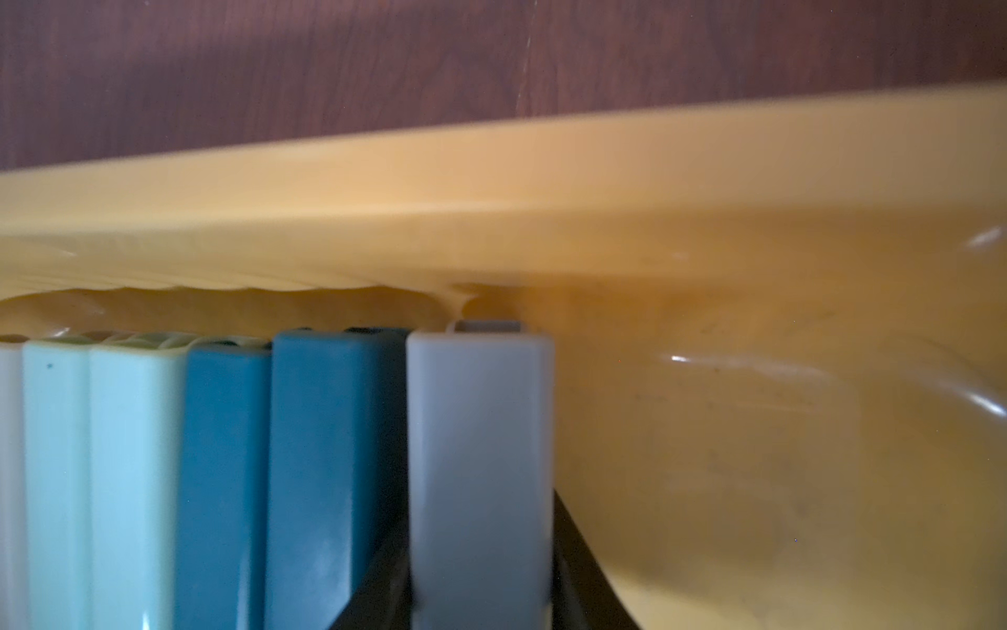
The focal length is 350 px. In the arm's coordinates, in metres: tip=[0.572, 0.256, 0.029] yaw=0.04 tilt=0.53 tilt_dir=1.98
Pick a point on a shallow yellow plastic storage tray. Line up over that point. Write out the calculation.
Shallow yellow plastic storage tray: pixel (841, 379)
Going straight down, the gripper lands at: (492, 512)
Offset right in the image ≈ 0.082 m
Offset up in the image ≈ 0.036 m
Image right, in the arm's axes = (cos(yaw), sin(yaw)) = (cos(0.04), sin(0.04)) = (0.999, 0.040)
Image up, in the arm's axes = (-sin(yaw), cos(yaw)) = (-0.040, 0.999)
Move = offset right * image right + offset up * image up = 0.082 * (0.999, 0.040) + 0.036 * (-0.040, 0.999) = (0.080, 0.039) m
Goal = tip + move = (0.572, 0.256) + (0.080, 0.039) = (0.652, 0.295) m
Distance to move = sqrt(0.080^2 + 0.039^2) = 0.089 m
Lined up before the move (within 0.02 m)? 0.089 >= 0.02, so no
